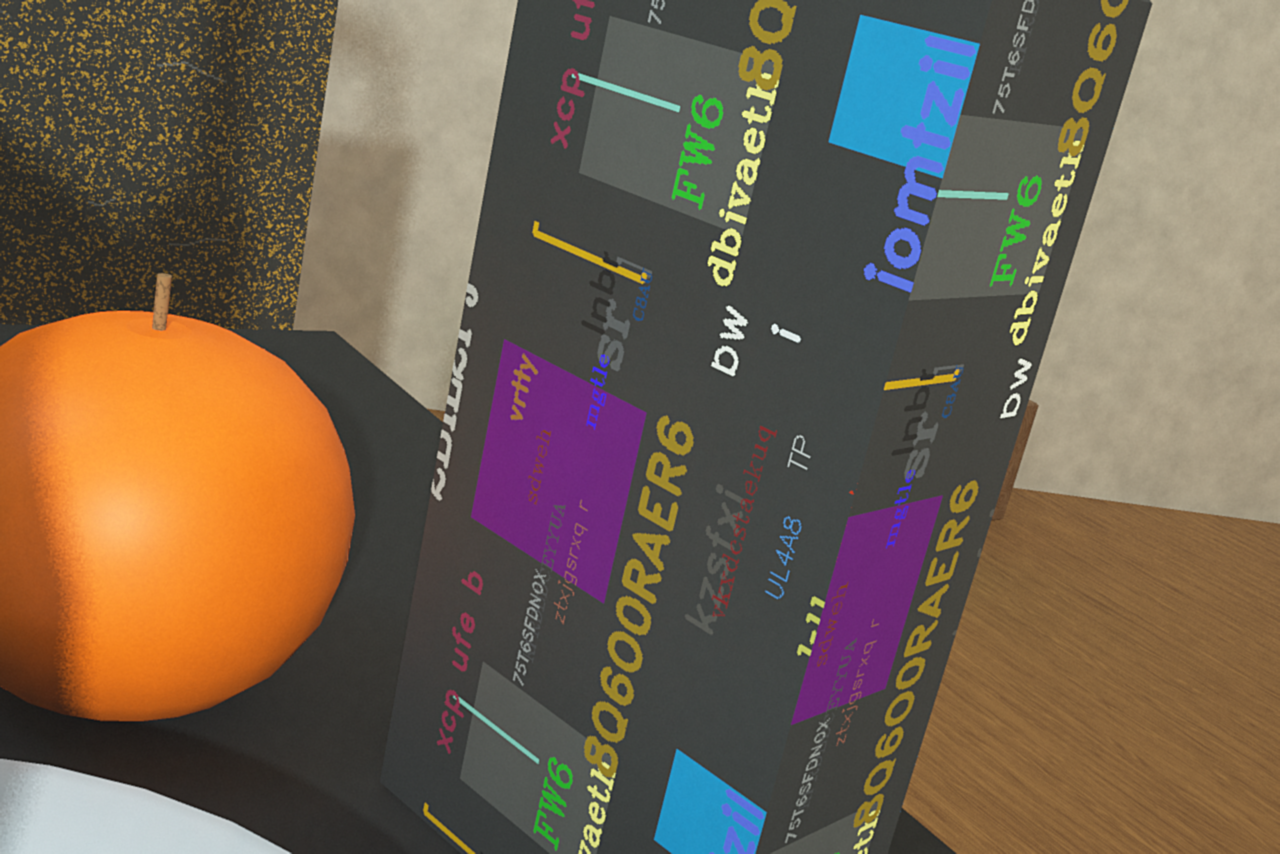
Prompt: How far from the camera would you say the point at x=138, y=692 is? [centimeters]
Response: Roughly 25.5 centimetres

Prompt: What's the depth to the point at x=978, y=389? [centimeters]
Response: Roughly 20.8 centimetres

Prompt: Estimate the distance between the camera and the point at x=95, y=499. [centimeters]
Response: Roughly 24.1 centimetres

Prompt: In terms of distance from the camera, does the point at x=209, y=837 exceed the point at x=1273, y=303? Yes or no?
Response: No

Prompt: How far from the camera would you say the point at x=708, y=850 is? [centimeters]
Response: Roughly 21.9 centimetres

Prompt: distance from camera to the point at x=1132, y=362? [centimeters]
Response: Roughly 291.8 centimetres

